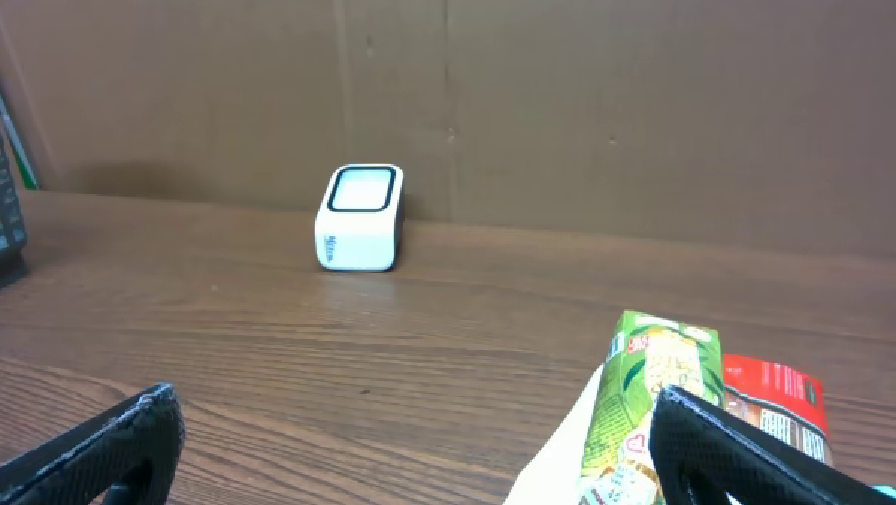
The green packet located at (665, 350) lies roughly 0.22 m from the fingertips.
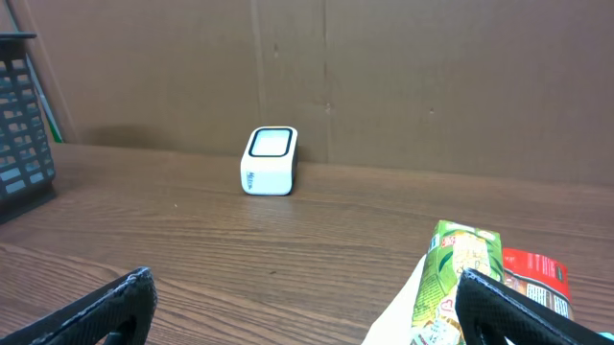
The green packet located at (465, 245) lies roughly 0.22 m from the fingertips.
